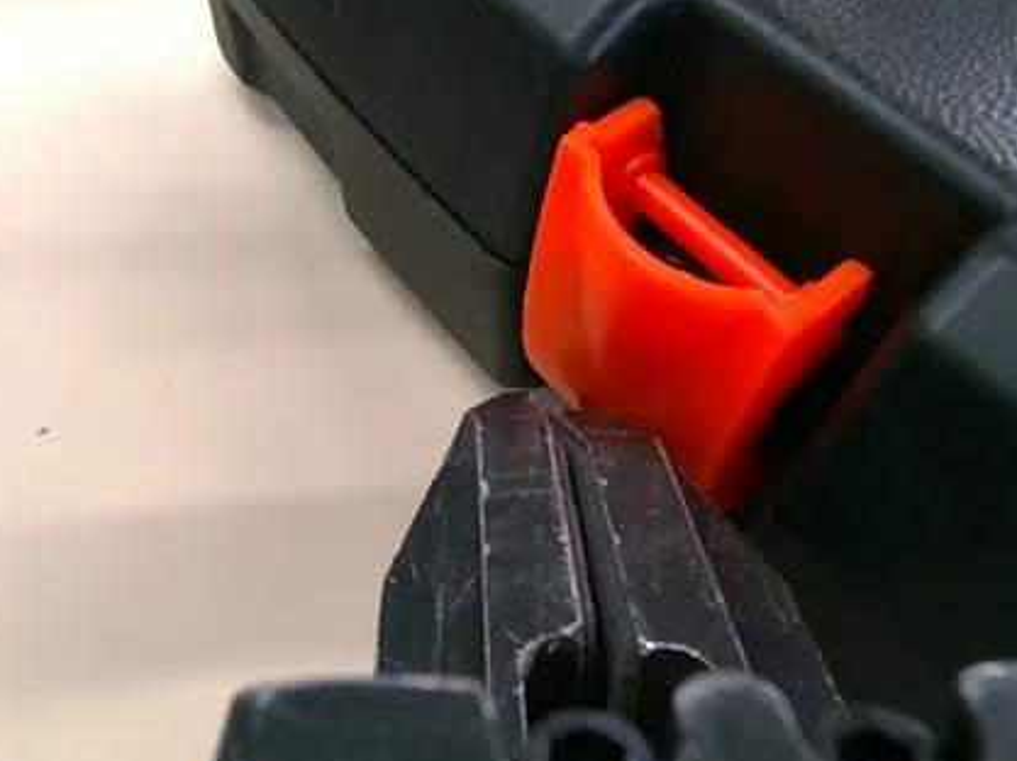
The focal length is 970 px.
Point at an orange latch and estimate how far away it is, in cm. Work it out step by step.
Location: (654, 345)
Edge pixels: (545, 206), (797, 382)
Size in pixels = sqrt((797 - 545)^2 + (382 - 206)^2) = 307 px
Real size: about 2.6 cm
Depth = focal length * real size / size in pixels = 970 * 2.6 / 307 = 8.2 cm
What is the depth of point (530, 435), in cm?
8.4
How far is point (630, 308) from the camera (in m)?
0.08
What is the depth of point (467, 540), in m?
0.07
